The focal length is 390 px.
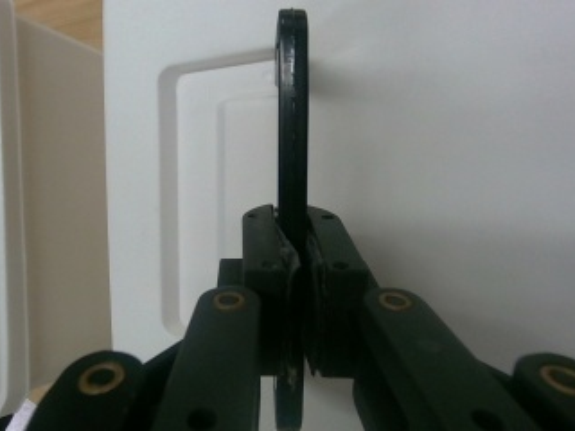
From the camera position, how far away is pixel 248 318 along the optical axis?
0.067 m

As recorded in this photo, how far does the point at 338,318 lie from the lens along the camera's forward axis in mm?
78

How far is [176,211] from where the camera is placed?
208 mm

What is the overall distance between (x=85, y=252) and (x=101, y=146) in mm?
72

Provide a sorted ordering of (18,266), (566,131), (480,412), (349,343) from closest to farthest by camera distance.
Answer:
(480,412)
(349,343)
(566,131)
(18,266)

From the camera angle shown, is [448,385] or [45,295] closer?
[448,385]

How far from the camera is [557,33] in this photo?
0.463 feet

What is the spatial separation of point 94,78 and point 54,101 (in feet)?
0.128

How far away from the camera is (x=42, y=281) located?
0.207 m

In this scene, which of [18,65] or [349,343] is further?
[18,65]

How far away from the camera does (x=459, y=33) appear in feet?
0.497

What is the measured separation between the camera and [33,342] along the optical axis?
0.658 ft

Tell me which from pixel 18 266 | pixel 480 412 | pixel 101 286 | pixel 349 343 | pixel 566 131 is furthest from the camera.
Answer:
pixel 101 286

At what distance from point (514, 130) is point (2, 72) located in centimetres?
23.7

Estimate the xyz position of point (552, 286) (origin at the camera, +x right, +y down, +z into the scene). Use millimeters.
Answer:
(82, 22, 129)

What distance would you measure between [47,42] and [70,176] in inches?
3.21

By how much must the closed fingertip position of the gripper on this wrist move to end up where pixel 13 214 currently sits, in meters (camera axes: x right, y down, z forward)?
(-0.143, -0.007, 0.080)

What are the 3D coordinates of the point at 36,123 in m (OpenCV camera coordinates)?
(-0.143, -0.053, 0.211)

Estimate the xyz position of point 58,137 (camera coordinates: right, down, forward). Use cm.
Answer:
(-13.8, -4.7, 22.3)

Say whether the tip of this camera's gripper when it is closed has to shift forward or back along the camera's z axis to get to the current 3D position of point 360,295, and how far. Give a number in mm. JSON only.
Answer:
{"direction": "back", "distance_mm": 35}

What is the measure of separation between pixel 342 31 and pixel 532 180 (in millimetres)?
93

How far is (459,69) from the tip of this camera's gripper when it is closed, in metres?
0.089

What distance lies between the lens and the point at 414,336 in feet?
0.210

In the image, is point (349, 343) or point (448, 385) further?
point (349, 343)

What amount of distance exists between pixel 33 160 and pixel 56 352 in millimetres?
111

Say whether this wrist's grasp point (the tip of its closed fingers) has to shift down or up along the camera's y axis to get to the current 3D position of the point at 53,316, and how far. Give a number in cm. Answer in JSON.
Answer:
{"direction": "down", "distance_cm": 5.2}

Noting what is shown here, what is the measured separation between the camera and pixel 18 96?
0.660 ft
